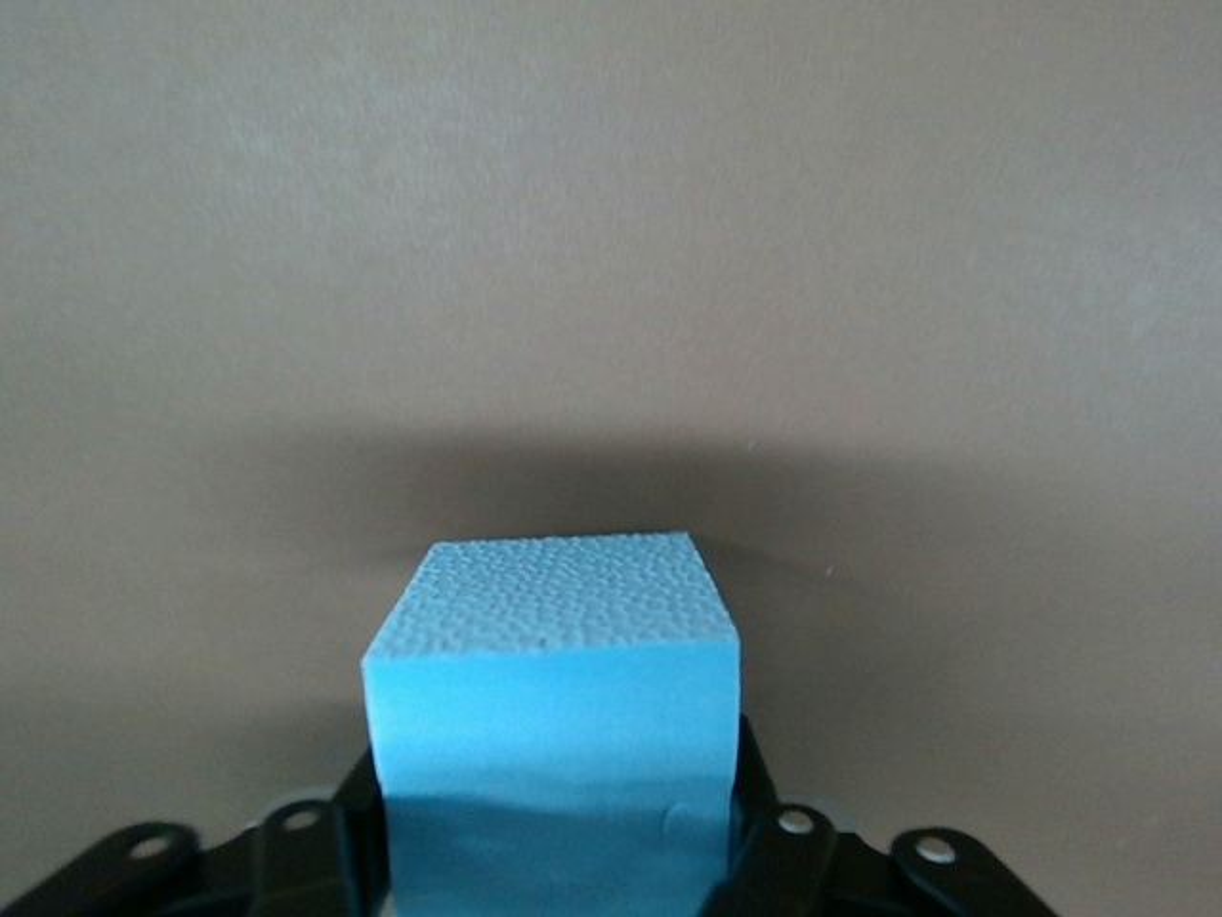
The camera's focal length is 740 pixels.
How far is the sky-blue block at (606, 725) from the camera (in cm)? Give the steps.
Physical size ~ 5.9 cm
Endpoints: (369, 725), (737, 725)
Apparent size = 737 - 369 = 368 px
Depth = focal length * physical size / apparent size = 740 * 5.9 / 368 = 11.9 cm
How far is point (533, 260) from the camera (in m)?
0.152
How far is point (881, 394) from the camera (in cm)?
16.7
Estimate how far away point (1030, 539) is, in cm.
18.0
